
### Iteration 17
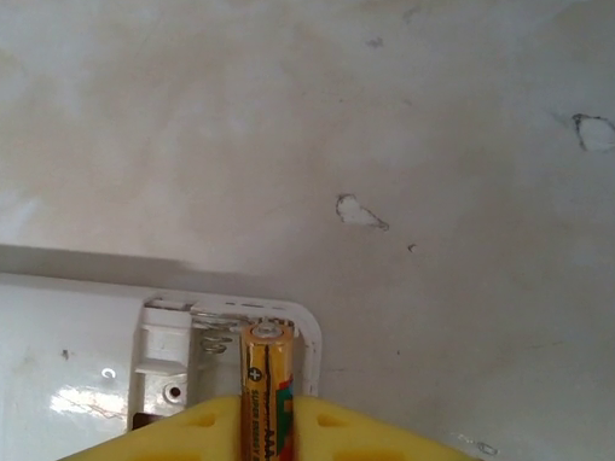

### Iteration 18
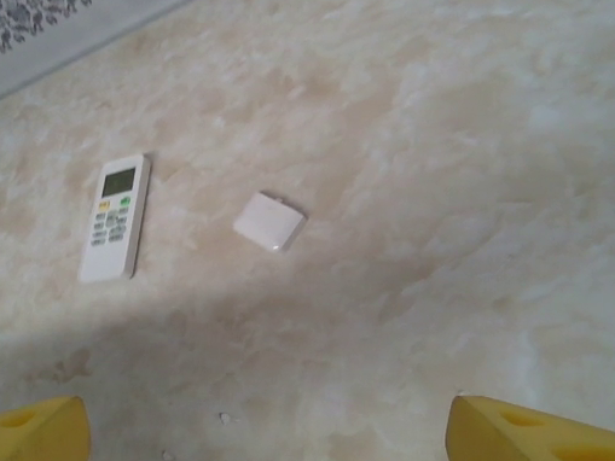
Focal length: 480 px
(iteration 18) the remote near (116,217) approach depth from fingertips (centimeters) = 34
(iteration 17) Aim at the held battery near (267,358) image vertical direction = up
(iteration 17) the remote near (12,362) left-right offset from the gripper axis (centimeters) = 5 left
